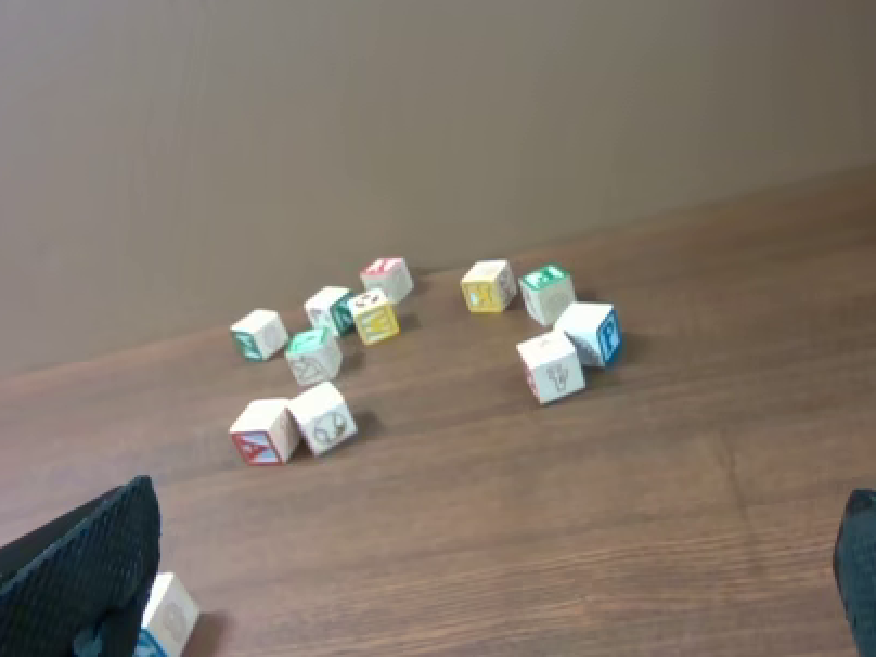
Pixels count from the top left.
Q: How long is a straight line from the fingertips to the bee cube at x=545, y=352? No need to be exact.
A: Something like 334 millimeters.
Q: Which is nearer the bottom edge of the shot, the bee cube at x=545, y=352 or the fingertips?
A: The fingertips are nearer the bottom of the shot than the bee cube at x=545, y=352.
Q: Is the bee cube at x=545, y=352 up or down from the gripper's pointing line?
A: The gripper should go down.
